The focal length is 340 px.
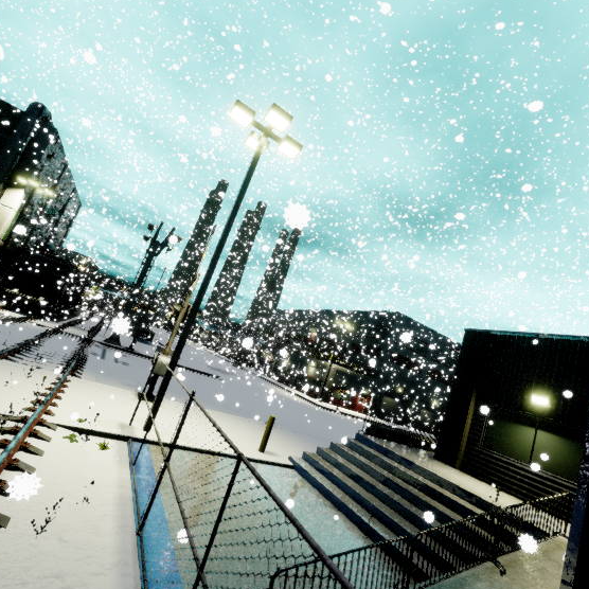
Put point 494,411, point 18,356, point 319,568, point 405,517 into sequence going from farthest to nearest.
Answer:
point 18,356 → point 494,411 → point 405,517 → point 319,568

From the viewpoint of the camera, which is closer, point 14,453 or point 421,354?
point 14,453

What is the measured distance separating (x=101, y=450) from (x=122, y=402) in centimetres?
419

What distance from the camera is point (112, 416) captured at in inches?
377

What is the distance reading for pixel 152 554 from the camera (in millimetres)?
4617

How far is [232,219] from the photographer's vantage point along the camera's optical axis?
34.7 ft

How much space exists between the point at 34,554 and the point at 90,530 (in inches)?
33.5

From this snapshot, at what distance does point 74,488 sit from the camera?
5676 millimetres

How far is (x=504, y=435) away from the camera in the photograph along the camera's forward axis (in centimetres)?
1061

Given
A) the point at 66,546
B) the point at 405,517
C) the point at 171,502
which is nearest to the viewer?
the point at 66,546

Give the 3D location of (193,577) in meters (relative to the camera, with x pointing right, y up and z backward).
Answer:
(-1.34, -3.77, -4.41)

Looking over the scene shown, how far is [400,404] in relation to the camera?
4807 cm

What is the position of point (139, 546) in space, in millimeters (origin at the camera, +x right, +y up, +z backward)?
(-2171, -3544, -4714)

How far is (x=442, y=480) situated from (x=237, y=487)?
5.51 metres

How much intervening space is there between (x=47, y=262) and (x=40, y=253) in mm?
768

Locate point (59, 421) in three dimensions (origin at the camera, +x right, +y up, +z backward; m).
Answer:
(-5.47, -2.98, -8.04)

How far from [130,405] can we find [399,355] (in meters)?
42.1

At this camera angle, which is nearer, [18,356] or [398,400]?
[18,356]

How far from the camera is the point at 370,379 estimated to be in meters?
45.1

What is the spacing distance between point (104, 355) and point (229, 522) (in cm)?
1947

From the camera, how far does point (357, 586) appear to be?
5357 millimetres

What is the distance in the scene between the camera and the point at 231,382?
30965 mm
